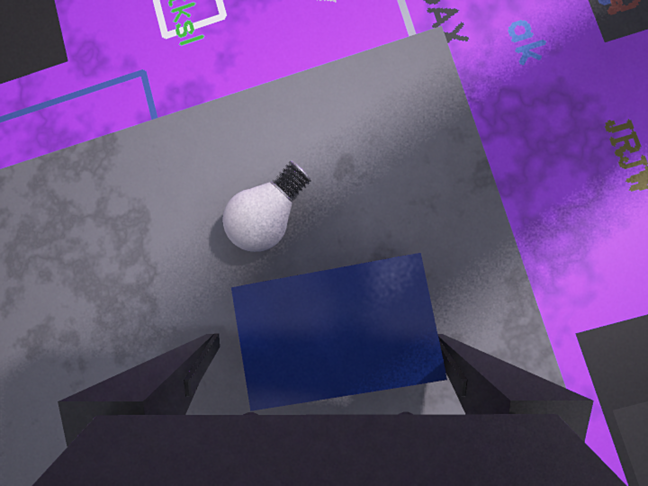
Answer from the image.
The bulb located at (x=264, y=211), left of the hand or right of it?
left

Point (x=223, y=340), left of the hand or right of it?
left

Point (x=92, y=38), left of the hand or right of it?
left

